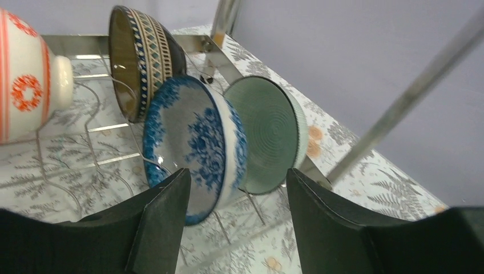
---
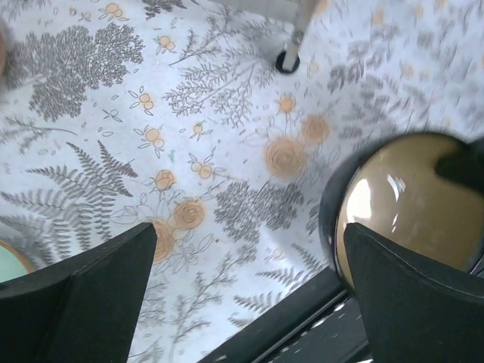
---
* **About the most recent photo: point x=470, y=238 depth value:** 0.221m
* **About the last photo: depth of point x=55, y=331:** 0.075m
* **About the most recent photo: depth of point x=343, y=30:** 0.332m
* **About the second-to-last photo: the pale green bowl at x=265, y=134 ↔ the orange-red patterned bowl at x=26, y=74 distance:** 0.186m
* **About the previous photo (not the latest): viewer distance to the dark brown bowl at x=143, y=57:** 0.205m
